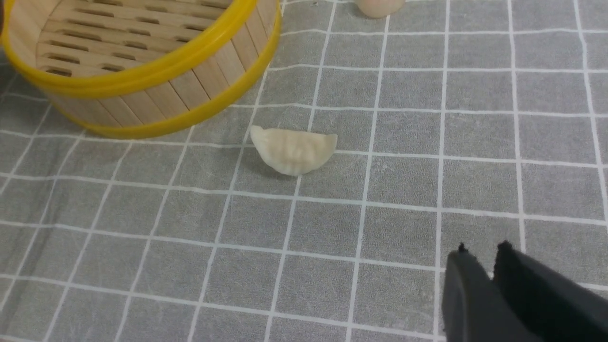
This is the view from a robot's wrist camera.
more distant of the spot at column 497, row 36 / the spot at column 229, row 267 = spot at column 497, row 36
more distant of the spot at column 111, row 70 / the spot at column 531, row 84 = spot at column 111, row 70
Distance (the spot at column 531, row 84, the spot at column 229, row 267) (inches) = 10
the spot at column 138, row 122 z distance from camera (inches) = 13
